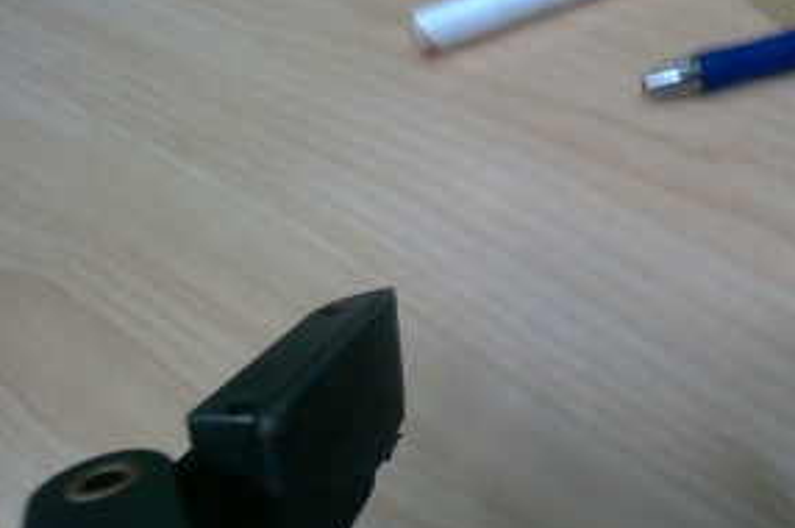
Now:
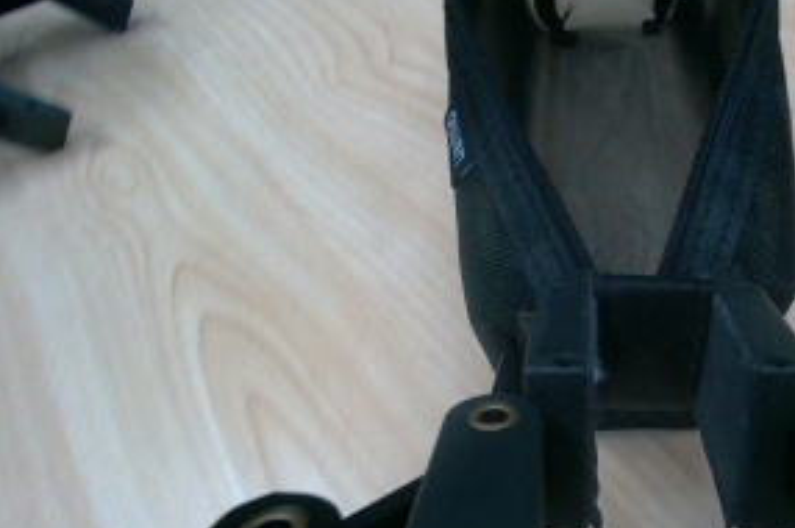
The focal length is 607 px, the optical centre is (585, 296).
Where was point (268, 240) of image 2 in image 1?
out of view
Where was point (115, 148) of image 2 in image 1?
out of view
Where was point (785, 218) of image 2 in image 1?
out of view
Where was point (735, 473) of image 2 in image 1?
on the gripper
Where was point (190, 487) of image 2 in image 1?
out of view
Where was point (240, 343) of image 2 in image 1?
out of view
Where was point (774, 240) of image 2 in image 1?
out of view
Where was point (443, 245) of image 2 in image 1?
out of view
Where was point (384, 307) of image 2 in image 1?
out of view
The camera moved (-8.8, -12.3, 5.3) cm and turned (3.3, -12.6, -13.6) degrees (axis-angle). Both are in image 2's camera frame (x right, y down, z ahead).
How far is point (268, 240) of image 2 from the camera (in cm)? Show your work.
Same point in image 1: out of view, so can't triangulate
Depth ~ 21.5 cm
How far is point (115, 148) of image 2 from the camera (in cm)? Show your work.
Same point in image 1: out of view, so can't triangulate
Depth ~ 25.2 cm
